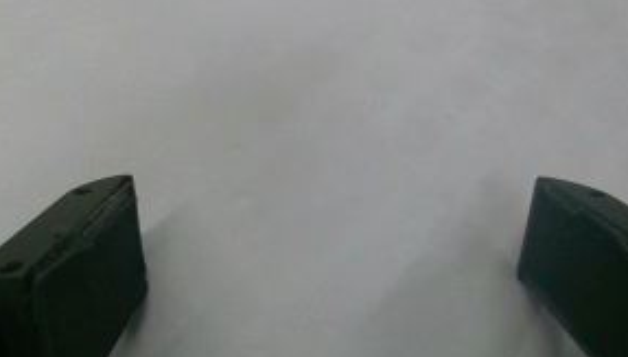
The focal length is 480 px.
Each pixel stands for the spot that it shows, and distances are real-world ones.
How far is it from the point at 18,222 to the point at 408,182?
8.9 cm

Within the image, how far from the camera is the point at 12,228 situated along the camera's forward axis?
103 mm

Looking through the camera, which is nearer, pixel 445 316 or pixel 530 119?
pixel 445 316

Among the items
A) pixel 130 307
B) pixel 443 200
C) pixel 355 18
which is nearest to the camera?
pixel 130 307

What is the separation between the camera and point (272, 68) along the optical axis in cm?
12.7

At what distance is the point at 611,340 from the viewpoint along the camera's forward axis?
0.068 m

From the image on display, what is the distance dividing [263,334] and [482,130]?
73 mm

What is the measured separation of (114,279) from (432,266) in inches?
2.54

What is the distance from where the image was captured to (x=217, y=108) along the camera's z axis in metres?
0.120

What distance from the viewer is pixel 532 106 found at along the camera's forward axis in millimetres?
125

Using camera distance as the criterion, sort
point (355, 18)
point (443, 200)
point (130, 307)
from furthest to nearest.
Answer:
point (355, 18) → point (443, 200) → point (130, 307)

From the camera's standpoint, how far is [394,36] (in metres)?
0.135

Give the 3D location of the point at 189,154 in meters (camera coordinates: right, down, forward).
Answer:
(-0.030, -0.006, 0.114)

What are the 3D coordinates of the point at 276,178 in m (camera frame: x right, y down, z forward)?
(-0.009, 0.000, 0.112)

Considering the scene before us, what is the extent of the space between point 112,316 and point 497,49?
0.384 ft

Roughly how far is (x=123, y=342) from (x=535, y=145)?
0.105m

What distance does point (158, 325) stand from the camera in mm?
95

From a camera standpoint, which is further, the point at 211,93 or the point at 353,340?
the point at 211,93

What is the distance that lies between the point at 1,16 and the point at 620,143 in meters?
0.168

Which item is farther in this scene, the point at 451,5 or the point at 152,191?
the point at 451,5

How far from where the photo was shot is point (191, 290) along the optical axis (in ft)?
0.323

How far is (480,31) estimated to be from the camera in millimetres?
137

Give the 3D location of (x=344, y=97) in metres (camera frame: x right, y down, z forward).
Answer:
(0.008, -0.021, 0.124)
